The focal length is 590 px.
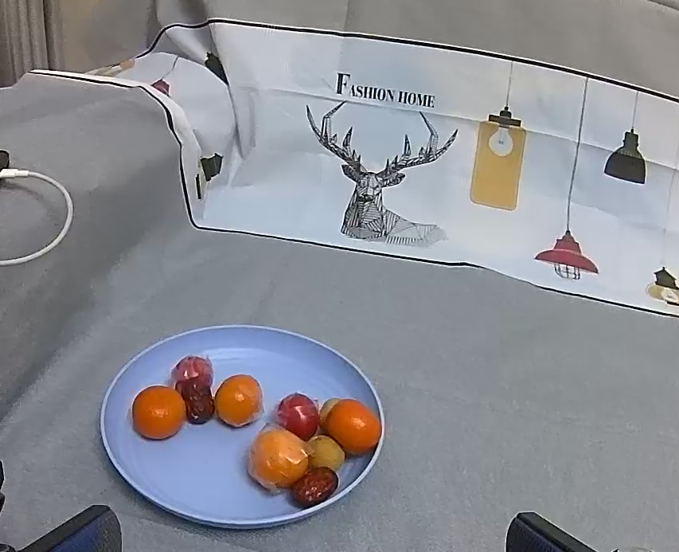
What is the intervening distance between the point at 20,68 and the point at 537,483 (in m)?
0.995

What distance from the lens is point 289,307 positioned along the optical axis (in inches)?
22.33

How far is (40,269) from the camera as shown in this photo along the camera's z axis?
42.4 cm

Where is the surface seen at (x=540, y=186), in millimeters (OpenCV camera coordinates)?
(255, -119, 727)

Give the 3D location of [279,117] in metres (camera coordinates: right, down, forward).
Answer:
(-0.075, -0.205, 0.747)

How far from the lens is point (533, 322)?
0.582 metres

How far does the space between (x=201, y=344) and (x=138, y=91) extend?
310mm

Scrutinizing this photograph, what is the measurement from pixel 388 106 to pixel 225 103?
0.207 meters

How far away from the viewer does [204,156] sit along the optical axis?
0.698 metres

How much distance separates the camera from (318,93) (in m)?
0.749

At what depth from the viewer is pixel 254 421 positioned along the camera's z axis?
41.6 cm

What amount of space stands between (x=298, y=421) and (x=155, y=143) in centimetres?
35.1

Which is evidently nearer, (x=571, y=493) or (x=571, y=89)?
(x=571, y=493)

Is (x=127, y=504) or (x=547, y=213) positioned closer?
(x=127, y=504)

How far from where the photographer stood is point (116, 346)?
492 mm

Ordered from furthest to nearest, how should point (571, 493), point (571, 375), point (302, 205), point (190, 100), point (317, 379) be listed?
point (302, 205), point (190, 100), point (571, 375), point (317, 379), point (571, 493)

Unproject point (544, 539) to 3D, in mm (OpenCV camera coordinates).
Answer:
(42, 52, 106)

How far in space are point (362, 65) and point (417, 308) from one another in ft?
1.141

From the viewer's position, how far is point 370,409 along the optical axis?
1.309 feet

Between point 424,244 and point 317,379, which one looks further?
point 424,244

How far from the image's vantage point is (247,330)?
485 mm

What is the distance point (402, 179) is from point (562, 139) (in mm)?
214

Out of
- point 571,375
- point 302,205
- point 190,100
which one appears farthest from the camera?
point 302,205
